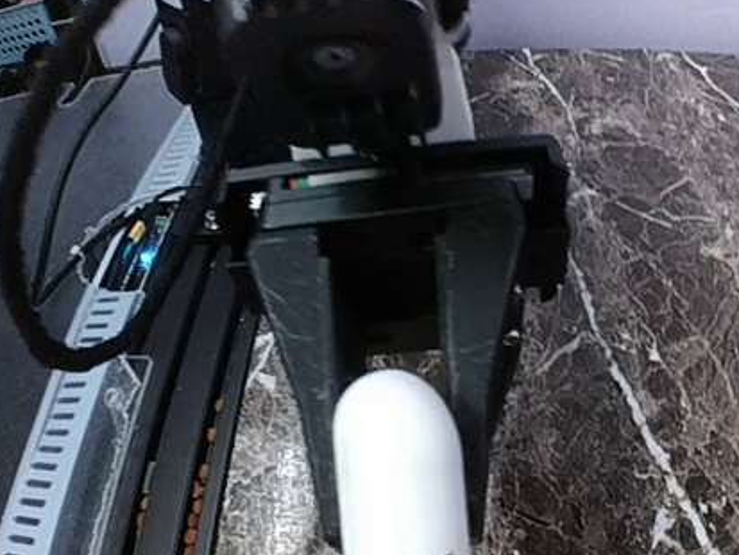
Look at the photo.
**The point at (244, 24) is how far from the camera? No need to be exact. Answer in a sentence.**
Its depth is about 4in.

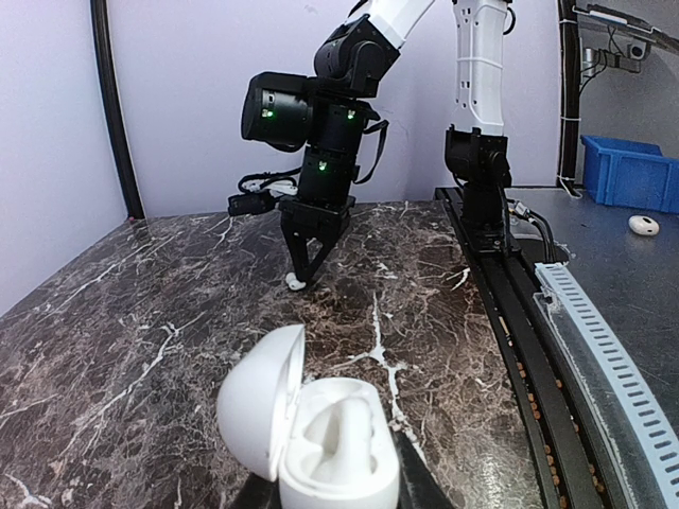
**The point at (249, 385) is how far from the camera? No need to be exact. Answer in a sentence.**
Its depth is about 3in.

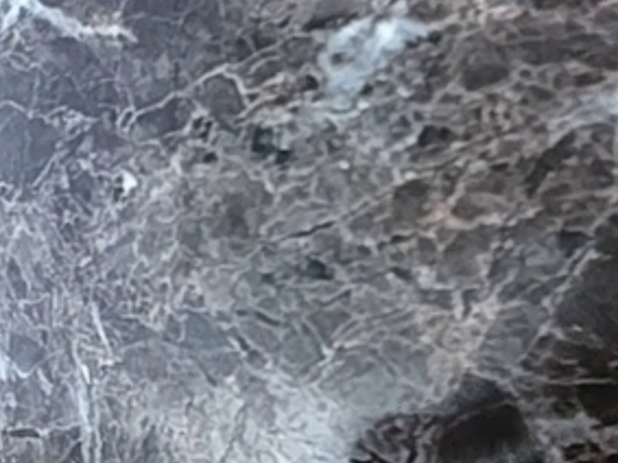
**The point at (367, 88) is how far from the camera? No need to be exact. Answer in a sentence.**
Its depth is about 4in.

